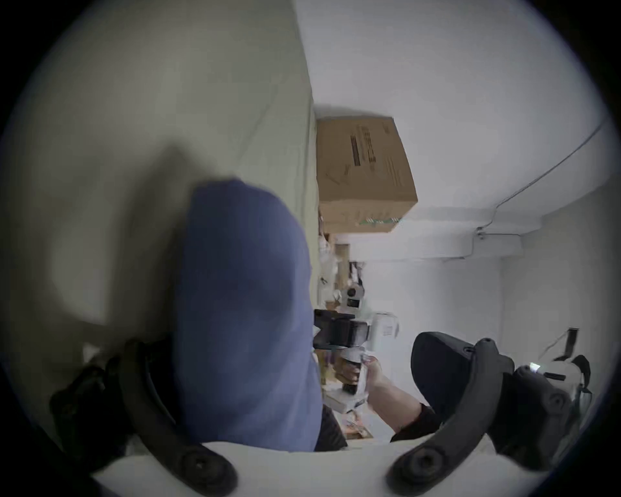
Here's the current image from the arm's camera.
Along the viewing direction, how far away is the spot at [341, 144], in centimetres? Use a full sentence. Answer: The z-distance from the camera to the spot at [341, 144] is 87 cm.
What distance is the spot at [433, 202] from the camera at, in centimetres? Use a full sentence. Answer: In camera coordinates, the spot at [433, 202] has a depth of 184 cm.
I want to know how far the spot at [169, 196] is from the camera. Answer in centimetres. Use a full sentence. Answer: The distance between the lens and the spot at [169, 196] is 5 cm.
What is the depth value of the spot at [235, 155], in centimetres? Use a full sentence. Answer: The image puts the spot at [235, 155] at a depth of 9 cm.
